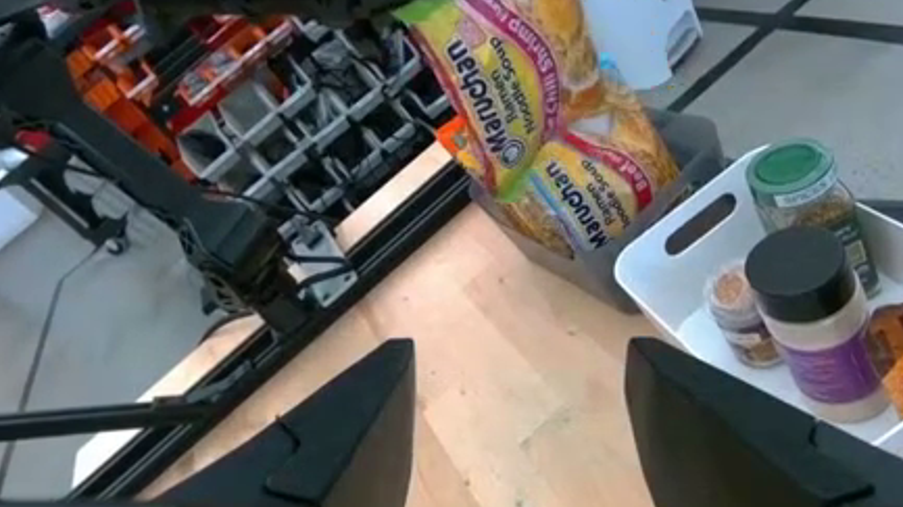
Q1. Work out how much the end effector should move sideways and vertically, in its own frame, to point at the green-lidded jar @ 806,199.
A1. You'd move 17.5 centimetres right and 4.4 centimetres down.

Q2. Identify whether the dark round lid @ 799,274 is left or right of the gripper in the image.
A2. Looks like right.

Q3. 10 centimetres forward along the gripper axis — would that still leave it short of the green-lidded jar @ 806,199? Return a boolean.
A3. True

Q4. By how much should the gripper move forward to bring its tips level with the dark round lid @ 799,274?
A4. About 19.1 centimetres along the axis.

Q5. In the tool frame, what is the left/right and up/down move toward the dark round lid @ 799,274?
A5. It's 14.8 centimetres right and 6.4 centimetres down.

